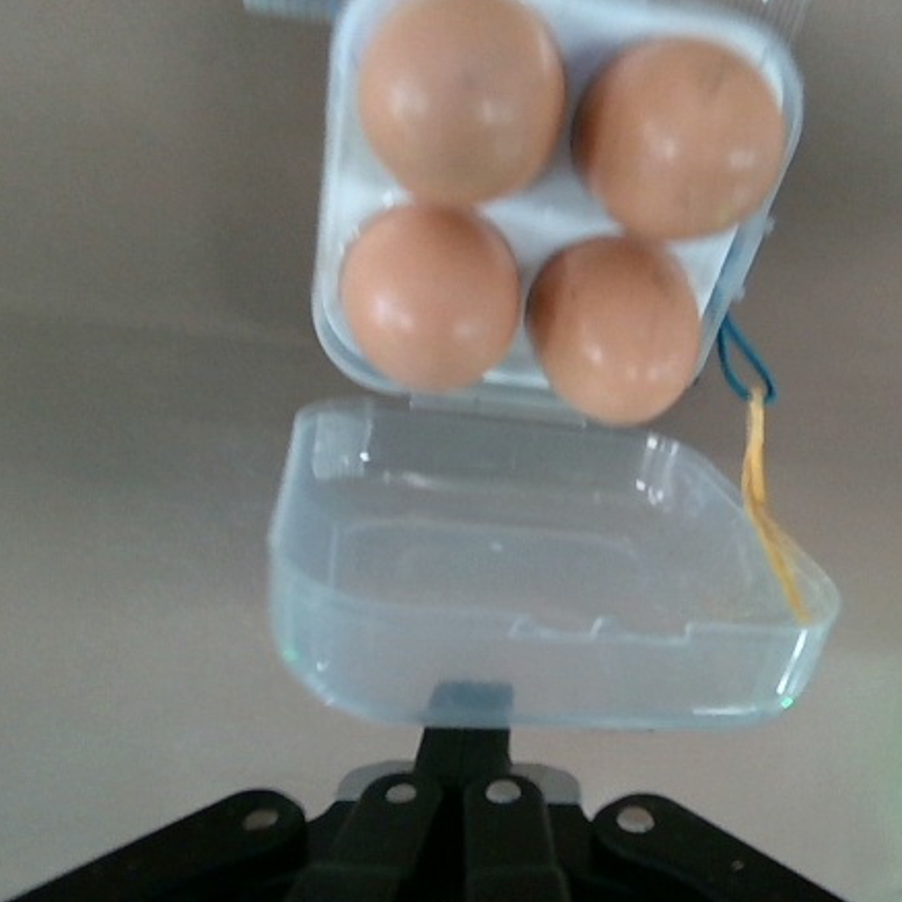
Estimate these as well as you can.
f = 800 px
the brown egg seen at (676, 126) vs the lid seen at (480, 569) farther:
the lid
the brown egg seen at (676, 126) span across:
4.3 centimetres
